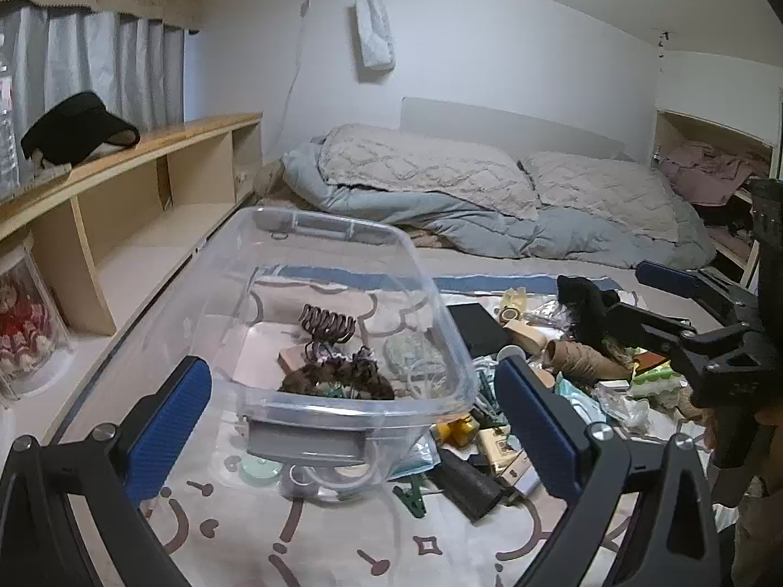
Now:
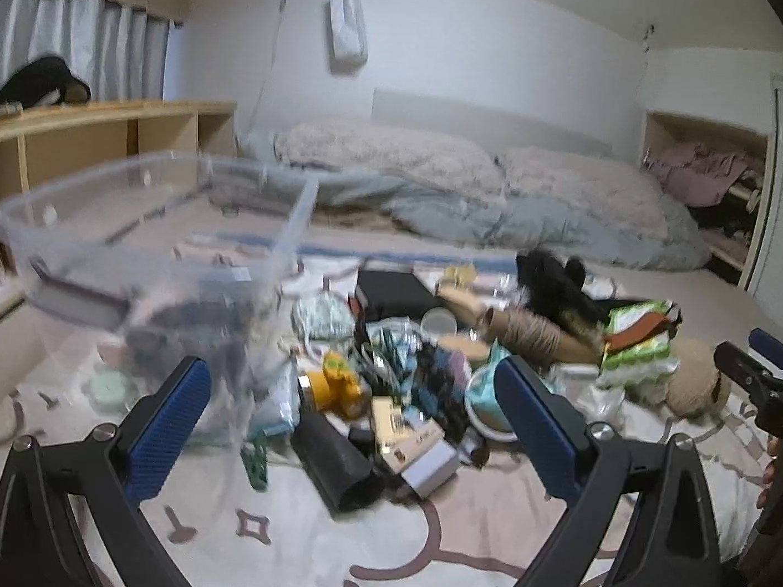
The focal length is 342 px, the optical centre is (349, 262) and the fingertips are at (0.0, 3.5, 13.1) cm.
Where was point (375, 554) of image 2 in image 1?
[507, 542]
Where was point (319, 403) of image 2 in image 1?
[441, 441]
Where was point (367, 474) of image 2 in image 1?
[499, 491]
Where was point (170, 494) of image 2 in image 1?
[355, 540]
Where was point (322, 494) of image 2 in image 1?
[463, 510]
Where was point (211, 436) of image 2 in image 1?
[368, 484]
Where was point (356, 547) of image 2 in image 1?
[495, 540]
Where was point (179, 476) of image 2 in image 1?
[353, 523]
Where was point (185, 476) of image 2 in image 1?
[357, 522]
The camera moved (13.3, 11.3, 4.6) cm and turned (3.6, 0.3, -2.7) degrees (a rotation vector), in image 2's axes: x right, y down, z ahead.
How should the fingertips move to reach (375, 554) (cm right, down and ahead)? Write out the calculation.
Same point in image 1: (507, 542)
Lens distortion: too large to triangulate
Depth ≈ 17.9 cm
Right of the camera ≈ 1.9 cm
Down from the camera ≈ 21.0 cm
Offset = (right, down, depth) - fingertips = (1.9, 21.0, 17.9) - (0.0, 3.5, 13.1) = (1.9, 17.5, 4.8) cm
Between the fingers? no
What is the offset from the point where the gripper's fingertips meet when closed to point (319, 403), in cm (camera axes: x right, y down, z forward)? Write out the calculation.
Same point in image 1: (441, 441)
Lens distortion: too large to triangulate
Depth ≈ 31.4 cm
Right of the camera ≈ -3.0 cm
Down from the camera ≈ 13.8 cm
Offset = (right, down, depth) - fingertips = (-3.0, 13.8, 31.4) - (0.0, 3.5, 13.1) = (-3.0, 10.3, 18.3) cm
Between the fingers? no
